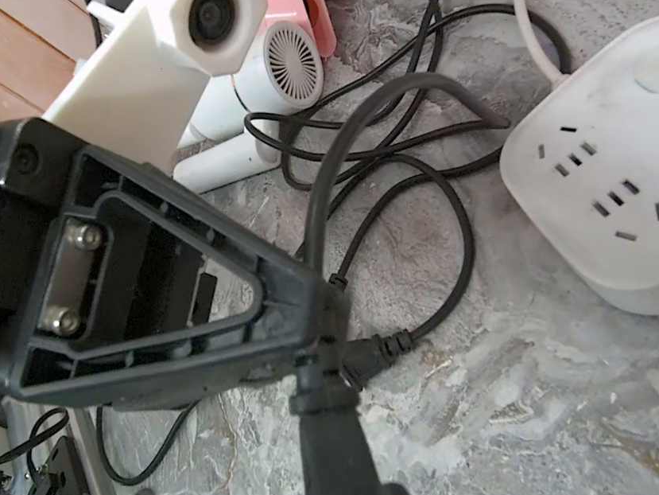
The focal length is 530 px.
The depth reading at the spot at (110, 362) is 12.5 cm.
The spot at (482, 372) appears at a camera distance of 26.3 cm.
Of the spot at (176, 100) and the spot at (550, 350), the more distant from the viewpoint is the spot at (550, 350).
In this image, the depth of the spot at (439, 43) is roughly 36.1 cm.
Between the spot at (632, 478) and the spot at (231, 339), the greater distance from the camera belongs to the spot at (632, 478).
